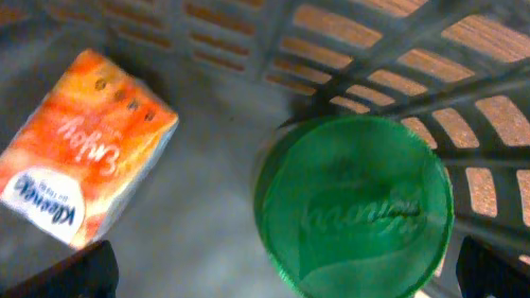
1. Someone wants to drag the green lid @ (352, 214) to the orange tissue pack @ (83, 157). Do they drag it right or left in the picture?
Left
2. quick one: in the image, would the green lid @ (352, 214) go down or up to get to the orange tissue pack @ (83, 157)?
Up
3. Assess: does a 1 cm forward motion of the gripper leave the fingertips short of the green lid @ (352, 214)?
Yep
